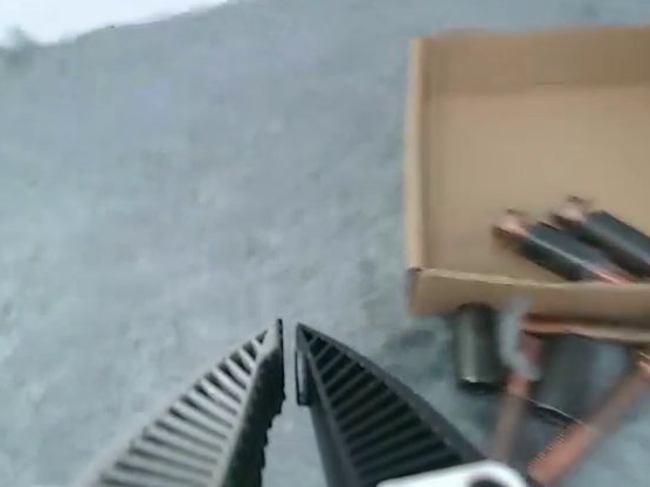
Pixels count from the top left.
Depth reading at the spot at pixel 271,270? 24 cm
How far back from the lens is the spot at pixel 64,341? 24 cm
Find the distance between the spot at pixel 278,445 and the spot at pixel 201,290. 8 cm
Which is closest to the camera between the spot at pixel 160,8 and the spot at pixel 530,371? the spot at pixel 530,371
Along the viewing direction, how far away is the spot at pixel 201,290? 24 cm
Tell me the distance between the camera and the spot at pixel 628,70. 28 cm
